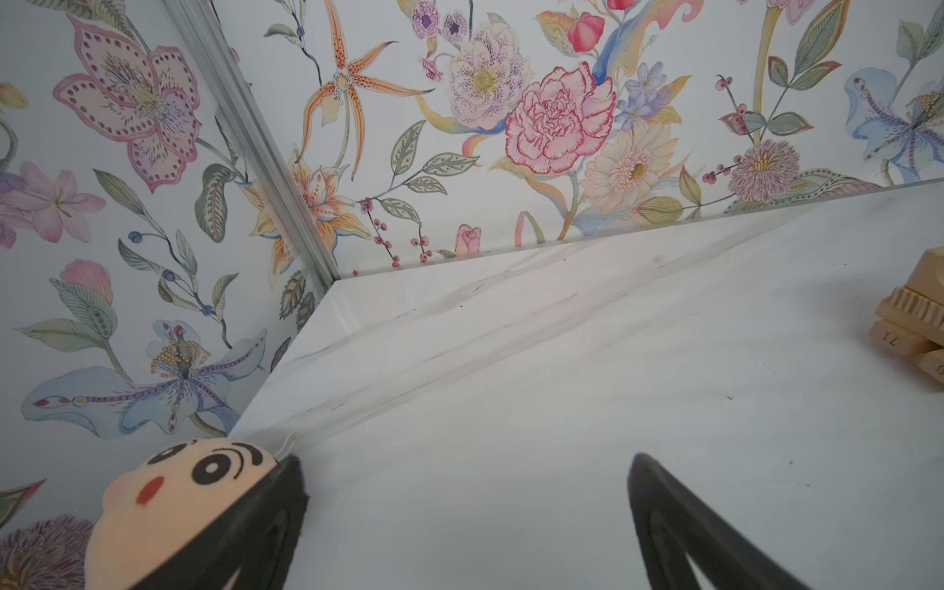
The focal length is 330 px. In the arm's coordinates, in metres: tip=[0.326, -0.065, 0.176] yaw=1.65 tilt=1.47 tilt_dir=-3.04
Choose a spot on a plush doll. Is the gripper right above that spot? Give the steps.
Plush doll: pixel (173, 495)
Going straight down, the gripper lands: below the picture
Gap right in the picture ≈ -0.210 m
Gap up in the picture ≈ 0.063 m
Picture right, in the arm's axes = (cos(yaw), sin(yaw)) = (cos(1.65), sin(1.65)) = (-0.079, 0.997)
Picture up, in the arm's axes = (-sin(yaw), cos(yaw)) = (-0.997, -0.079)
Move = gap right * picture right + gap up * picture up = -0.210 * (-0.079, 0.997) + 0.063 * (-0.997, -0.079) = (-0.046, -0.214) m
New position = tip + move = (0.326, -0.065) + (-0.046, -0.214) = (0.280, -0.279) m
Distance to move = sqrt((-0.046)^2 + (-0.214)^2) = 0.219 m
Lined up (within 0.02 m)? 0.219 >= 0.02, so no
